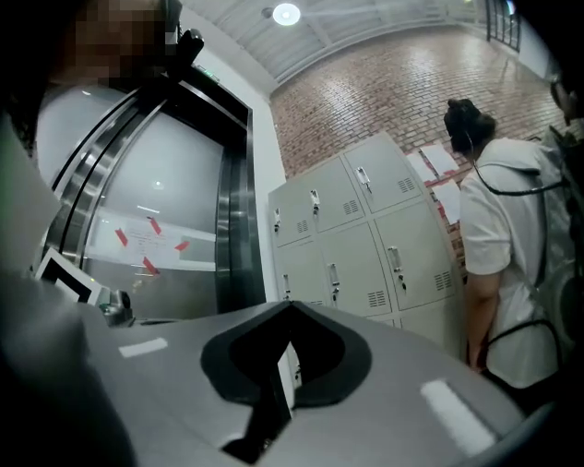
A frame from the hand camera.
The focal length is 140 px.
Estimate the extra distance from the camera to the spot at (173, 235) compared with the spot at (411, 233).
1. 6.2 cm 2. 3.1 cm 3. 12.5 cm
3
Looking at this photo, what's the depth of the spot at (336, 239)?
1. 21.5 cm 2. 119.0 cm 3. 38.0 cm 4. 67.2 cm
4
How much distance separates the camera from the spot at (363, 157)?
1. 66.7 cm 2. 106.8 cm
1
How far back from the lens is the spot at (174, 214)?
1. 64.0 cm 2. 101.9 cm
1
